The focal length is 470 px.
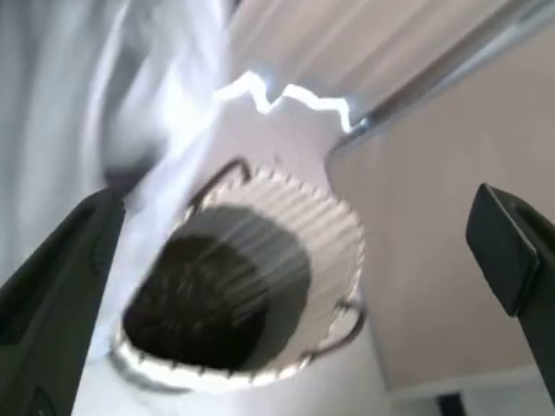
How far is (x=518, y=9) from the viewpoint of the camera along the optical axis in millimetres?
1329

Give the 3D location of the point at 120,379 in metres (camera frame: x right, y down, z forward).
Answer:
(-0.352, 0.383, 1.026)

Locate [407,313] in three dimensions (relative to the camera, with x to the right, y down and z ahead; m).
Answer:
(0.385, 0.314, 1.398)

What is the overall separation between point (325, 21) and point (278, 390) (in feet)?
3.395

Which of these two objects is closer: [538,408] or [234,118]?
[538,408]

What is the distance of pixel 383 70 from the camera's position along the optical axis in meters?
1.599

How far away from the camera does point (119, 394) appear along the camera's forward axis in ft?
3.330

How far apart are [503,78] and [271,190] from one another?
0.761m

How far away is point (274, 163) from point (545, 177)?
810 millimetres

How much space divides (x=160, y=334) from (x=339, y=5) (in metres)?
0.993

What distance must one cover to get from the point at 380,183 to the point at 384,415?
2.324 feet

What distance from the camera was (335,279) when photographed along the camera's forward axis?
3.152 feet

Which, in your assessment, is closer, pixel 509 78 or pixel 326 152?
pixel 509 78

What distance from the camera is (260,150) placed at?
5.247 feet

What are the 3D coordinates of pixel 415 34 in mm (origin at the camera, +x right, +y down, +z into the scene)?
(423, -537, 1452)

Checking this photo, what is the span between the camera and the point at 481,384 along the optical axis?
121.2cm

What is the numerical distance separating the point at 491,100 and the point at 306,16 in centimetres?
56.0

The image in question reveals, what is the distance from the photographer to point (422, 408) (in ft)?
4.805

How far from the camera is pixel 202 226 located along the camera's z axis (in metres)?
1.068

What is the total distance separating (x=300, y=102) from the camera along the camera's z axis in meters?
1.725

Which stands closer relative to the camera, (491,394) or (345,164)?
(491,394)
